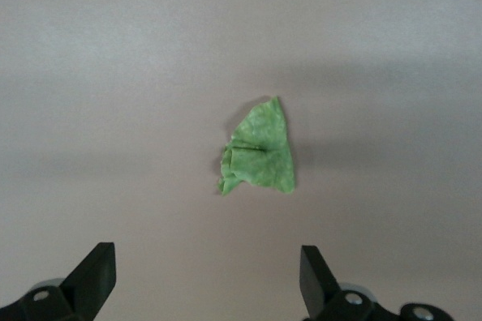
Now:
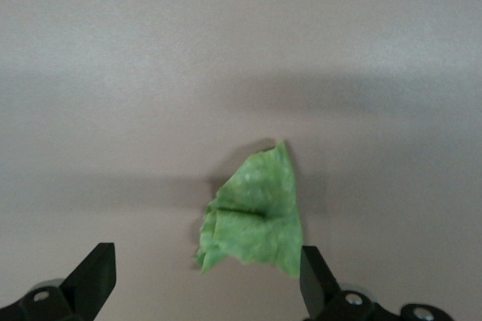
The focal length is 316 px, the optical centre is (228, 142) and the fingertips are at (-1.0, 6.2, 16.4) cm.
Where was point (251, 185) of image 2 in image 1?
[255, 127]
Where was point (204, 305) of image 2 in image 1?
[225, 219]
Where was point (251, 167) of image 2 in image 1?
[254, 115]
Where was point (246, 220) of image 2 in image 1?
[252, 153]
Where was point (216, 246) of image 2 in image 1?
[232, 174]
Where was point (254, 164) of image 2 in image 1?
[256, 113]
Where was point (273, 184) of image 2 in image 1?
[270, 126]
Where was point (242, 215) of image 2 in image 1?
[249, 150]
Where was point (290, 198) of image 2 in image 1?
[282, 136]
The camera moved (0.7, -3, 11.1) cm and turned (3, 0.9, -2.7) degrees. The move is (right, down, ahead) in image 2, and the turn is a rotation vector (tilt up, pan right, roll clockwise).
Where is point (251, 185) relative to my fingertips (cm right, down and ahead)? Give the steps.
Same point in image 1: (255, 127)
Lens distortion: small
Without the rotation = (255, 127) rotated by (-3, -0.9, 2.7) degrees = (250, 145)
Shift in y = 145 - 185 = -40 px
Pixels from centre = 145 - 142 = 3 px
Depth = (focal length · move down - pixels from centre · move ahead) / shift = (316 · (-3) - 3 · 11.1) / (-40) = (-948 - 33.3) / (-40) = -981.3 / (-40) = 24.5 cm
Right of the camera = (x - centre x) · depth / focal length = (251 - 228) · 24.5 / 316 = 1.8 cm
Down from the camera = (y - centre y) · depth / focal length = (185 - 142) · 24.5 / 316 = 3.3 cm
From the fingertips = (right, down, depth) - fingertips = (1.8, 3.3, 24.5) - (-1.0, 6.2, 16.4) = (2.8, -2.9, 8.1) cm
Between the fingers? no
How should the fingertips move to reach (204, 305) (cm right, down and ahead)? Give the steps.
Same point in image 1: (225, 219)
Lens distortion: small
Without the rotation = (225, 219) rotated by (-3, -0.9, 2.7) degrees = (216, 236)
Shift in y = 236 - 305 = -69 px
Pixels from centre = 236 - 142 = 94 px
Depth = (focal length · move down - pixels from centre · move ahead) / shift = (316 · (-3) - 94 · 11.1) / (-69) = (-948 - 1043.4) / (-69) = -1991.4 / (-69) = 28.9 cm
Right of the camera ≈ -2.1 cm
Down from the camera ≈ 15.1 cm
From the fingertips = (right, down, depth) - fingertips = (-2.1, 15.1, 28.9) - (-1.0, 6.2, 16.4) = (-1.1, 8.9, 12.5) cm
Between the fingers? no
